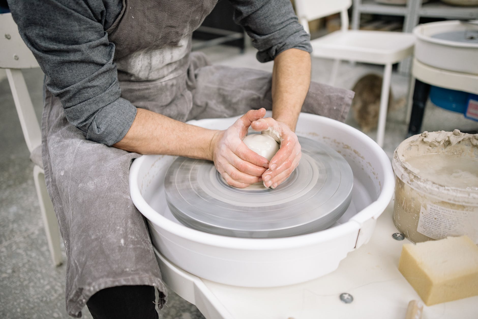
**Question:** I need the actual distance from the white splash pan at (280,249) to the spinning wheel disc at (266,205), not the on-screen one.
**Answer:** 0.154 meters

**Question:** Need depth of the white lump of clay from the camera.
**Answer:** 0.966 meters

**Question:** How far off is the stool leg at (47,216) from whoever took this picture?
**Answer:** 1.292 meters

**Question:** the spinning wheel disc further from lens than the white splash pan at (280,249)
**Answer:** yes

